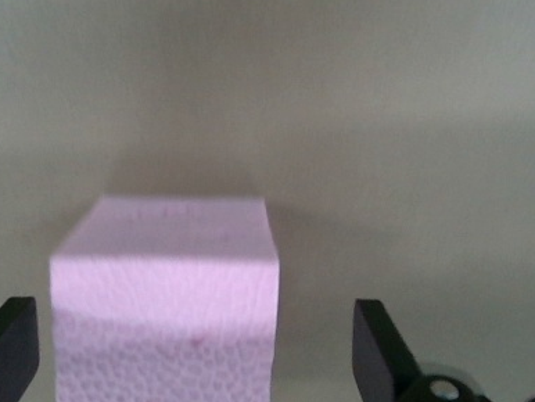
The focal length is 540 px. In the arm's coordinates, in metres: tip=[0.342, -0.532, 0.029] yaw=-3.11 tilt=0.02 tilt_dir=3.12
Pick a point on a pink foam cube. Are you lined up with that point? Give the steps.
Pink foam cube: at (165, 336)
Spot straight below the gripper: (195, 329)
Offset right in the picture ~ -0.006 m
Offset up in the picture ~ 0.012 m
Picture right, in the arm's axes = (cos(yaw), sin(yaw)) = (cos(-3.11), sin(-3.11)) = (-1.000, -0.032)
Picture up, in the arm's axes = (-sin(yaw), cos(yaw)) = (0.032, -1.000)
Move = offset right * picture right + offset up * picture up = -0.006 * (-1.000, -0.032) + 0.012 * (0.032, -1.000) = (0.006, -0.012) m
Target = tip + move = (0.342, -0.532) + (0.006, -0.012) = (0.348, -0.544) m
Distance to move = sqrt(0.006**2 + (-0.012)**2) = 0.013 m
Lined up (within 0.02 m)? 0.013 < 0.02, so yes
